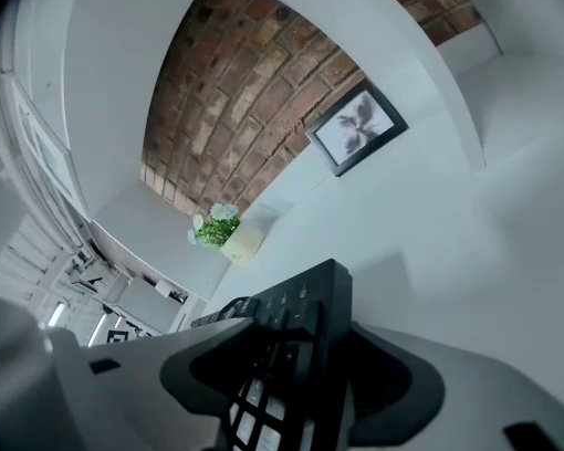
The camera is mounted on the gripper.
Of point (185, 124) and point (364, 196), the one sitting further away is point (185, 124).
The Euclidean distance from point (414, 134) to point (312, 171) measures 8.6 inches.
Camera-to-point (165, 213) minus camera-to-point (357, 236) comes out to 16.3 inches.
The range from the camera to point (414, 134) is 7.6 inches.
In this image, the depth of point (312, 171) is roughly 14.5 inches.
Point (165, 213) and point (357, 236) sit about 26.7 inches from each other.
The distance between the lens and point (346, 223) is 8.1 inches.
